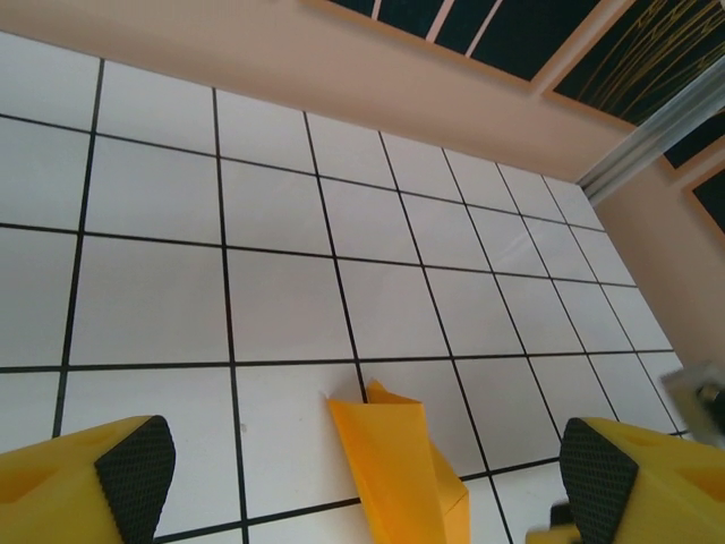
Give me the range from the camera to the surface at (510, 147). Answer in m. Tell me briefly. The surface at (510, 147) lies at roughly 0.667 meters from the camera.
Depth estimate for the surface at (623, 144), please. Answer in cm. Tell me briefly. The surface at (623, 144) appears at a camera distance of 71.9 centimeters.
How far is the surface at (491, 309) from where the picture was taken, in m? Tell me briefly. Looking through the camera, the surface at (491, 309) is about 0.472 meters away.
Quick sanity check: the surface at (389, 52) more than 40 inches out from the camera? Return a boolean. false
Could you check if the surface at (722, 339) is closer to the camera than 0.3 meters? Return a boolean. false
